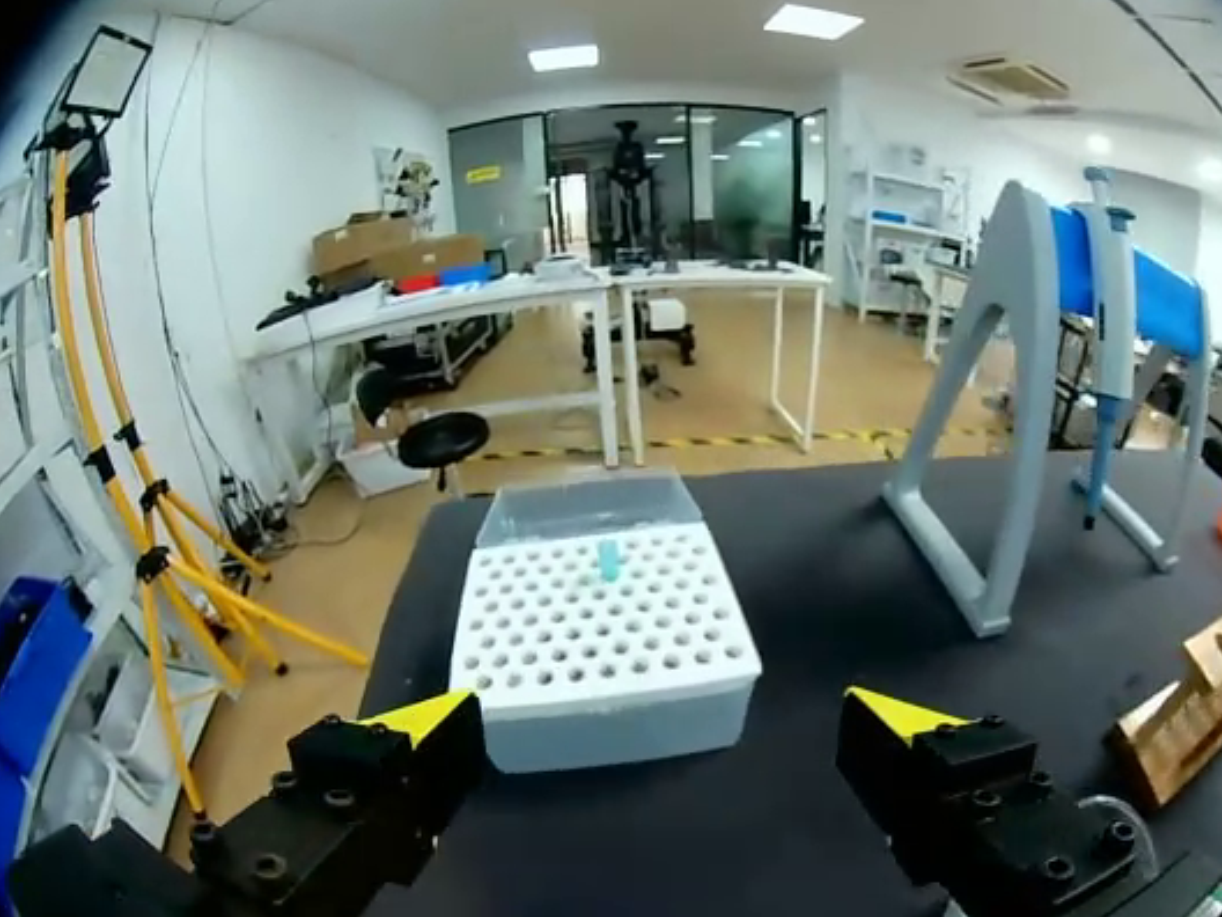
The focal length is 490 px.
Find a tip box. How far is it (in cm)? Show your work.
Position in the image: (598, 633)
Opposite edges: (453, 637), (738, 602)
Span in pixels = sqrt((738 - 453)^2 + (637 - 602)^2) = 287 px
Actual span: about 13.1 cm
Distance from the camera = focal length * actual span / span in pixels = 490 * 13.1 / 287 = 22.4 cm
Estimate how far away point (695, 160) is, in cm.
447.3
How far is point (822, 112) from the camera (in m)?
3.598
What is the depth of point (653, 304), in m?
2.901
